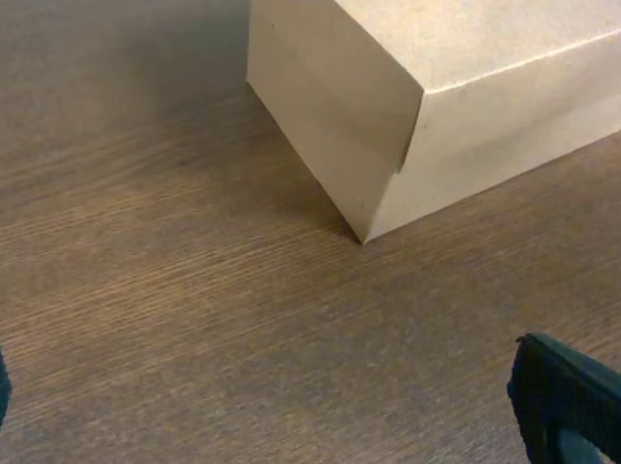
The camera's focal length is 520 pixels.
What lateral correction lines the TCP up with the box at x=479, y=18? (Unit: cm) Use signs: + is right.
+8.6
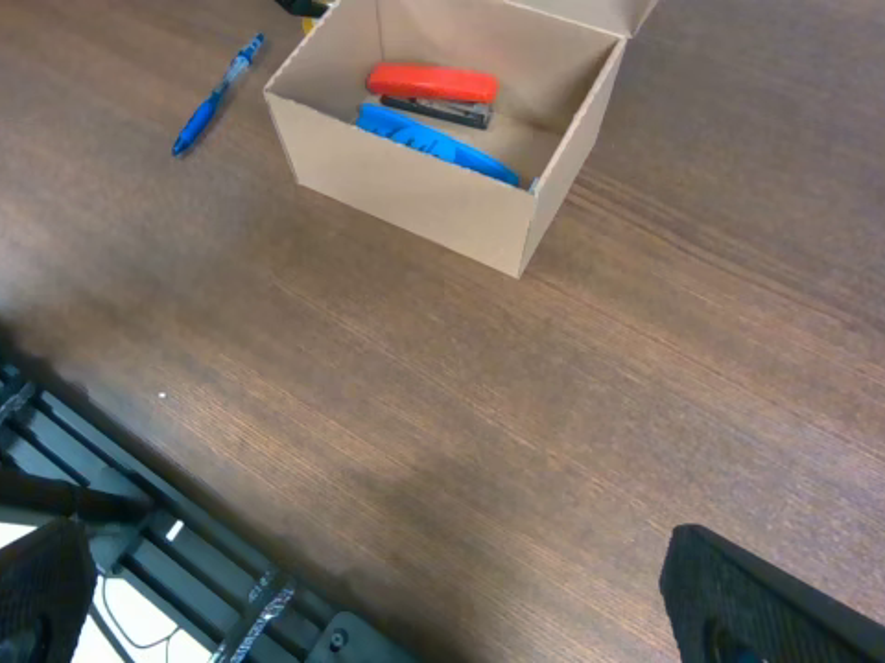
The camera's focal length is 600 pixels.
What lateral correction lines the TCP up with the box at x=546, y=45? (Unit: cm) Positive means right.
+11.1
